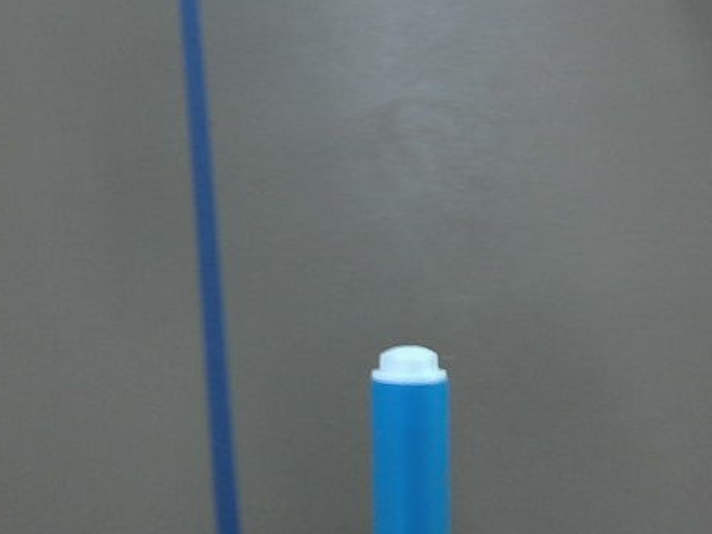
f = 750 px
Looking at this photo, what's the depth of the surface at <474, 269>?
350 millimetres
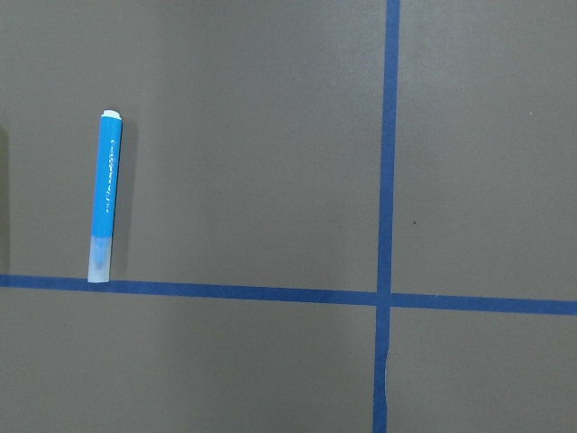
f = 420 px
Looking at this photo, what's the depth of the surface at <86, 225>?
332 millimetres
